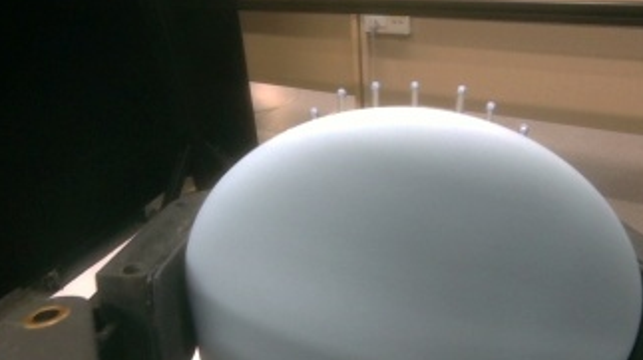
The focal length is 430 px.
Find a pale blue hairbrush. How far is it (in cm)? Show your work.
Location: (415, 275)
Edge pixels: (188, 265), (638, 265)
Apparent size = 638 − 188 = 450 px
True size ≈ 7.4 cm
Depth = focal length × true size / apparent size = 430 × 7.4 / 450 = 7.1 cm
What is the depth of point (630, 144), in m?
1.958
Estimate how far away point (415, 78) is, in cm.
162.5
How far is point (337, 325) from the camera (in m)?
0.066
